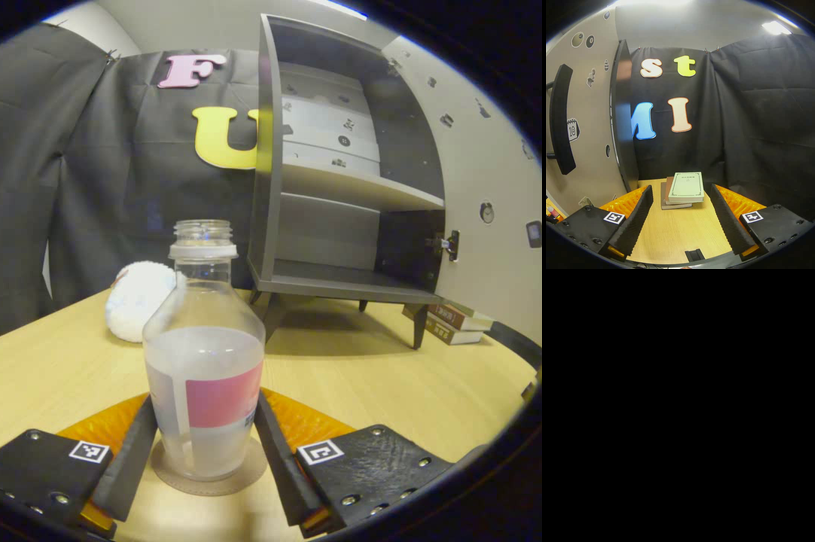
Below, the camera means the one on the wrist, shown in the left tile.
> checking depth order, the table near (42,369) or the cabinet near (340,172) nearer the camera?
The table.
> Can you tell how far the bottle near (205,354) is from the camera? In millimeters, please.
88 millimeters.
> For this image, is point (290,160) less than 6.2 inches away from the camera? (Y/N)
N.
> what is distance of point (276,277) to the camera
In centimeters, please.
38.8 centimeters.
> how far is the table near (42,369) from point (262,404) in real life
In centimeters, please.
31.6 centimeters.
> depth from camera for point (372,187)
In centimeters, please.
39.0 centimeters.
